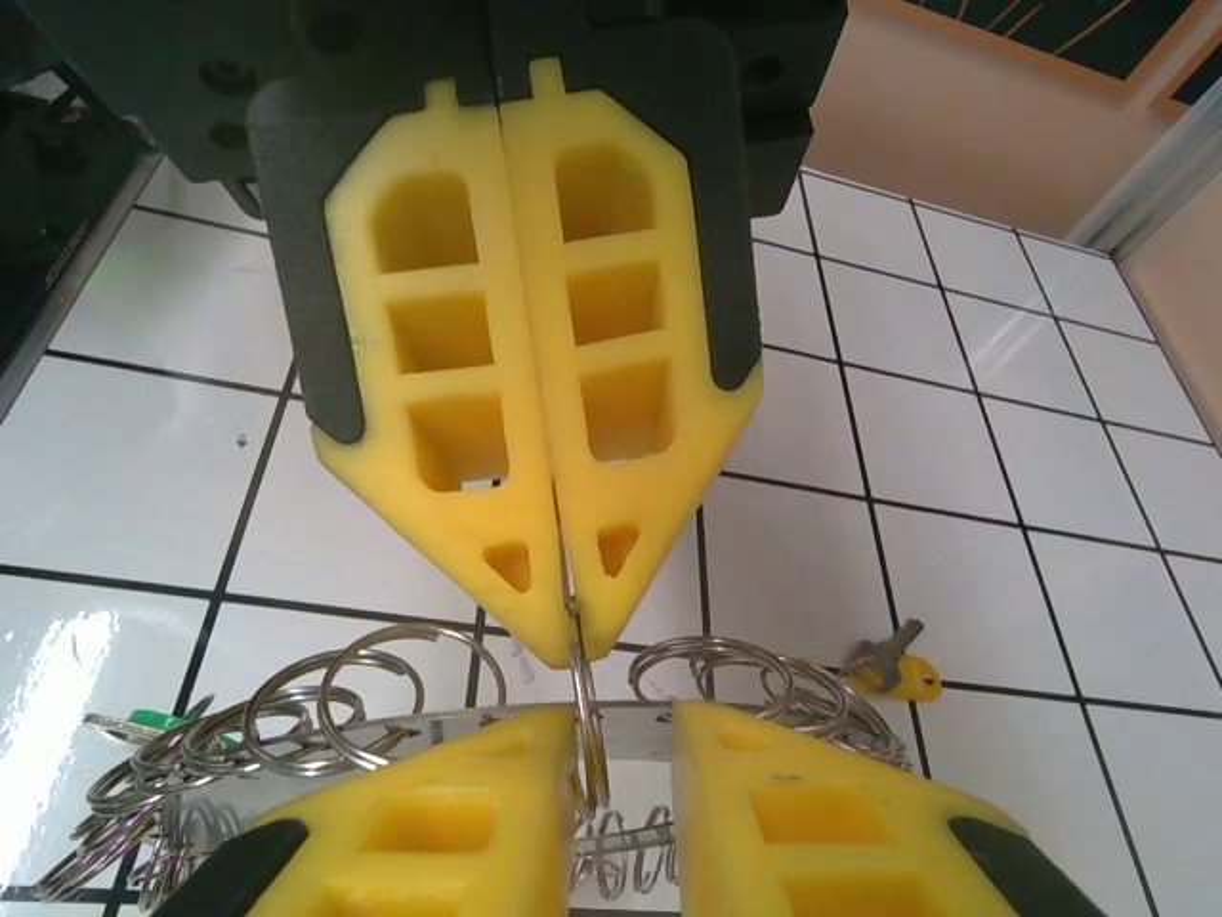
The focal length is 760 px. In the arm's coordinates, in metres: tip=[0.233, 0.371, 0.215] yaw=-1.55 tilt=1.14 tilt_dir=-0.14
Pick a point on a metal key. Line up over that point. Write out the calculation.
Metal key: at (875, 658)
Going straight down, the gripper lands: below the image
Gap right in the image ≈ 0.187 m
Gap up in the image ≈ 0.108 m
Image right, in the arm's axes = (cos(yaw), sin(yaw)) = (cos(-1.55), sin(-1.55)) = (0.021, -1.000)
Image up, in the arm's axes = (-sin(yaw), cos(yaw)) = (1.000, 0.021)
Move = gap right * image right + gap up * image up = 0.187 * (0.021, -1.000) + 0.108 * (1.000, 0.021) = (0.112, -0.185) m
Target = tip + move = (0.233, 0.371) + (0.112, -0.185) = (0.345, 0.186) m
Distance to move = sqrt(0.112^2 + (-0.185)^2) = 0.216 m
Lined up already (within 0.02 m)? 0.216 >= 0.02, so no
